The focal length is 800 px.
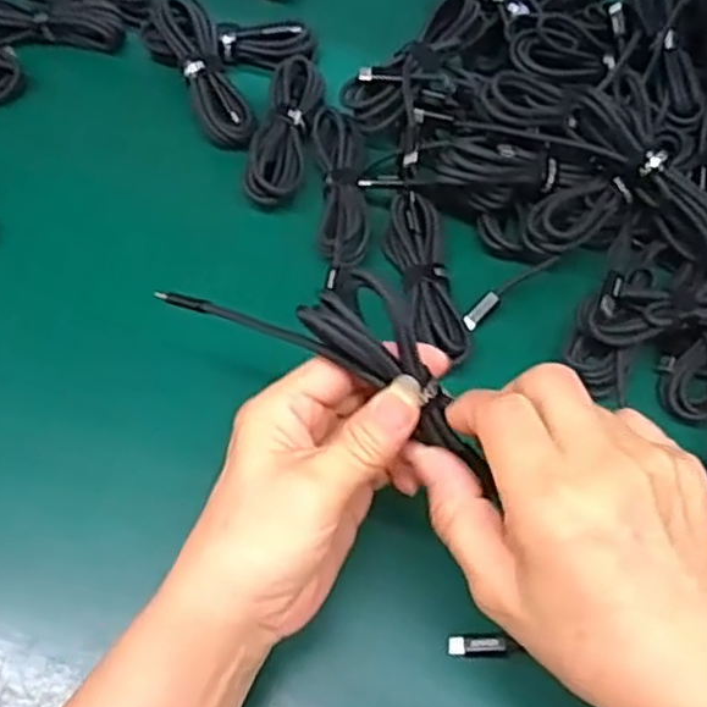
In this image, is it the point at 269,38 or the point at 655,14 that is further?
the point at 269,38

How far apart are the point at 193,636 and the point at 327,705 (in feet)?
0.339

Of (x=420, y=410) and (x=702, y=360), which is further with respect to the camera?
(x=702, y=360)

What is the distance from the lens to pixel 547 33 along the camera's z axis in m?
0.480

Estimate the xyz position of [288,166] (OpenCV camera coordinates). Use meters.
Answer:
(-0.039, -0.112, 0.482)

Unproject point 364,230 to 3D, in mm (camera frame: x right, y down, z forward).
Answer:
(6, -70, 455)

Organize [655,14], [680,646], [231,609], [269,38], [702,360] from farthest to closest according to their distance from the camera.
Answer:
[269,38]
[655,14]
[702,360]
[231,609]
[680,646]

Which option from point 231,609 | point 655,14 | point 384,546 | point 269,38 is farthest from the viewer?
point 269,38

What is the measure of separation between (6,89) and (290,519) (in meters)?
0.379

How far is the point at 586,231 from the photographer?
1.427 feet

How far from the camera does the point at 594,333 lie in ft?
1.349

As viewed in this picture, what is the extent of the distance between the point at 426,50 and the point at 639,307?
206 millimetres

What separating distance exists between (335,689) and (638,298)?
24.5 centimetres

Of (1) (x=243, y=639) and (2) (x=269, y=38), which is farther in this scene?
(2) (x=269, y=38)

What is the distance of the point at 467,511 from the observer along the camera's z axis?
10.63 inches

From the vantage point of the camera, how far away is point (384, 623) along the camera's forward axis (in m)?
0.371

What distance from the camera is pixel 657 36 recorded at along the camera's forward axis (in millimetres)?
472

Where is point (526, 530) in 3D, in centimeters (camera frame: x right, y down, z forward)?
(5.1, 5.2, 23.8)

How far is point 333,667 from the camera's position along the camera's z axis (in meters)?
0.361

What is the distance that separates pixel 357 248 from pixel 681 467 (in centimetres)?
23.8

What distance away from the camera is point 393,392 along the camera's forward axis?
0.290 meters

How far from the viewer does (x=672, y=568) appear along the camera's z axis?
24.0 centimetres

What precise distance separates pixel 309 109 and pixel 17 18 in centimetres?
20.4
